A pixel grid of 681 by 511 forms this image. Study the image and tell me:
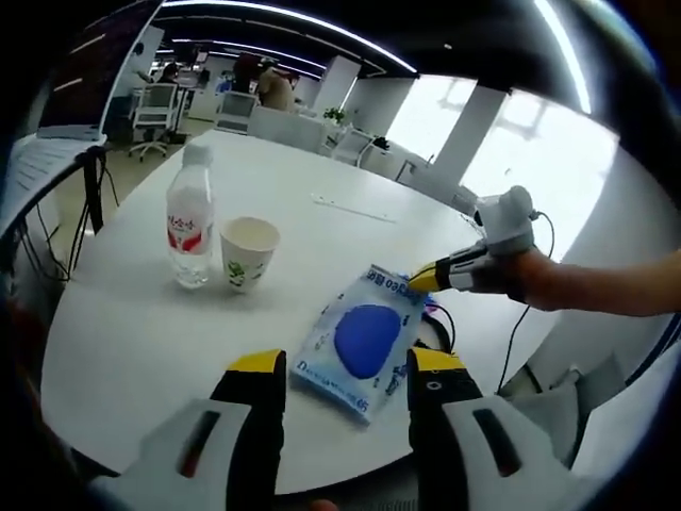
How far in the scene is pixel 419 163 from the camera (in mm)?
3360

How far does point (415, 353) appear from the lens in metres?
0.103

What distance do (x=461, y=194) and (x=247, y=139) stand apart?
2.727 metres

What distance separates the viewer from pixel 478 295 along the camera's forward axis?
57.5cm

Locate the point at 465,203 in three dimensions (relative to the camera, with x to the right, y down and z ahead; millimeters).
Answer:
(1454, -620, 2447)

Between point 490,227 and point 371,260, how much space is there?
27.7 centimetres

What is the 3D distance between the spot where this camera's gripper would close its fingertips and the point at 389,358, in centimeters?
16.8

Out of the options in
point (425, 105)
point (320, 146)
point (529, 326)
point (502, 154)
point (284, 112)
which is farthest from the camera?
point (425, 105)

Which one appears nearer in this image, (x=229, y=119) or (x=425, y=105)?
(x=229, y=119)

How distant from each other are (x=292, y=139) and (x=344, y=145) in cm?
156.1

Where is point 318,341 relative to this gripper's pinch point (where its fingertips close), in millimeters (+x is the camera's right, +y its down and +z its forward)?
(-31, 53, 128)

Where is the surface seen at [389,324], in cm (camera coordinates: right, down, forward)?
(5.8, 9.4, 29.1)

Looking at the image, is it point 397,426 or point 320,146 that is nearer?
point 397,426

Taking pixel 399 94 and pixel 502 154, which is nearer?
pixel 502 154

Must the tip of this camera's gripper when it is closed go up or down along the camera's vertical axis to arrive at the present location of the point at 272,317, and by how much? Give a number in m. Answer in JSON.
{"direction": "down", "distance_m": 0.029}

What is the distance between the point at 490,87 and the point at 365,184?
3223 mm

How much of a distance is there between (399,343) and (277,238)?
207mm

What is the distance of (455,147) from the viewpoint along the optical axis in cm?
277.1

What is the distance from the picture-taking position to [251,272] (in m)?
0.247

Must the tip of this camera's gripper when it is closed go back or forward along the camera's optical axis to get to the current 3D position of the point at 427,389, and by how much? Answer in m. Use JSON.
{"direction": "back", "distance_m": 0.051}

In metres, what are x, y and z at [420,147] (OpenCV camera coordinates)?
(1.283, -1.862, 3.462)

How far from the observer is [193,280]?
0.229m

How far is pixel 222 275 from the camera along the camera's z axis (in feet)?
0.910

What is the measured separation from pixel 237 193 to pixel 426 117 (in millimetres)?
4104

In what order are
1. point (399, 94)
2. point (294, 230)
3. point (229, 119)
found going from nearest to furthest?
point (294, 230) → point (229, 119) → point (399, 94)

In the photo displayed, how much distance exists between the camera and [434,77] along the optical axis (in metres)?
3.174

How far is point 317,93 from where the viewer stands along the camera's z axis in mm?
4911
